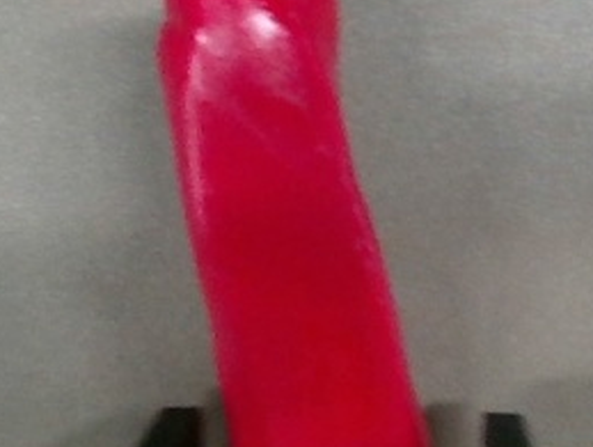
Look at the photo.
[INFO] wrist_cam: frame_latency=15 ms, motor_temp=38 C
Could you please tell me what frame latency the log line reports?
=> The log line reports a frame latency of 15 ms.
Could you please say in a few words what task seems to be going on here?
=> Picking up an object
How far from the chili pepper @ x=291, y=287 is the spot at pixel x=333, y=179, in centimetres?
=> 1.7 cm
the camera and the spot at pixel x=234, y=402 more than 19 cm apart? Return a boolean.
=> false
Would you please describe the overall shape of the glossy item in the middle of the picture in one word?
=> Elongated
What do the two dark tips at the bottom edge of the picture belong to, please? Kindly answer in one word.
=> Gripper
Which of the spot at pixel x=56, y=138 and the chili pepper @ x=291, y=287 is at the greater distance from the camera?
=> the spot at pixel x=56, y=138
